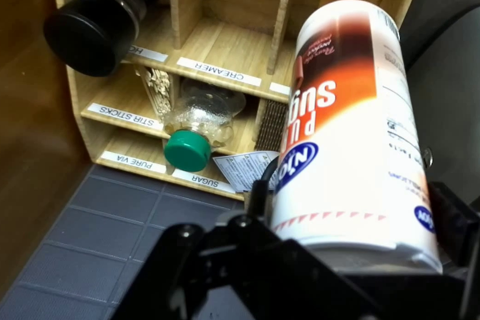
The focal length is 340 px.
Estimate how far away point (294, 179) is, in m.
0.151
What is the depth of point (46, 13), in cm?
30.3
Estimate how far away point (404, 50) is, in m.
0.391
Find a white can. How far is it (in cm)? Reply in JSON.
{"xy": [351, 209], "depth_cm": 13.0}
